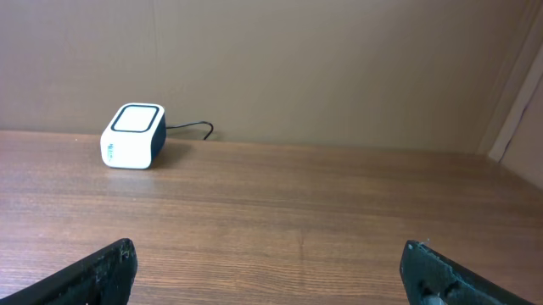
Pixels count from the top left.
depth reading for the point at (210,162): 53.8 centimeters
camera distance the point at (117,92) minus the point at (315,292): 30.4 centimeters
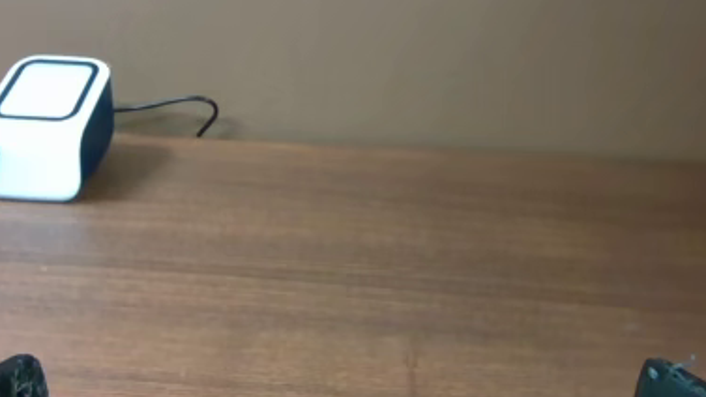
depth reading for the point at (178,175): 54.9 centimeters
camera distance the point at (602,253) minus the point at (221,373): 13.7 centimeters
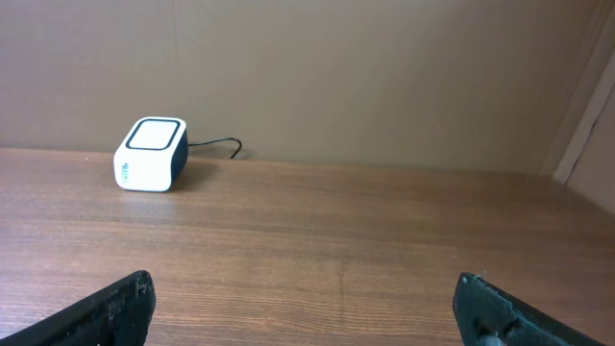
depth reading for the point at (149,199): 47.6 centimeters
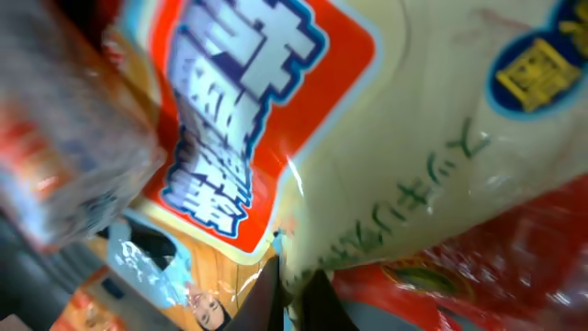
depth reading for the point at (229,312): 12.2 centimeters
